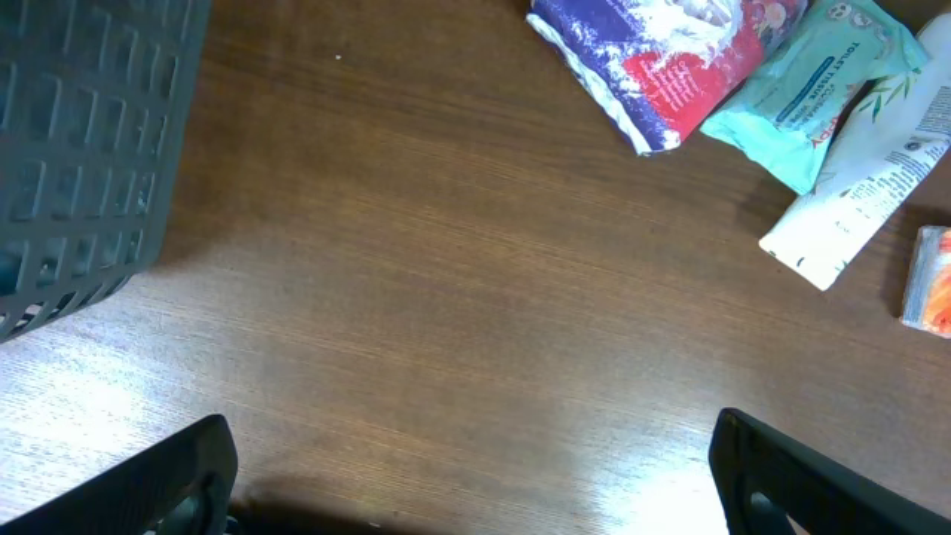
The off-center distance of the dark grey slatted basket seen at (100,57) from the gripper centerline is eighteen centimetres to the left.
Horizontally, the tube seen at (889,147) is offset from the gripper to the right.
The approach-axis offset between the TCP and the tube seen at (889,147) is twenty-five centimetres.
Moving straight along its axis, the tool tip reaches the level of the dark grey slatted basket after eighteen centimetres.
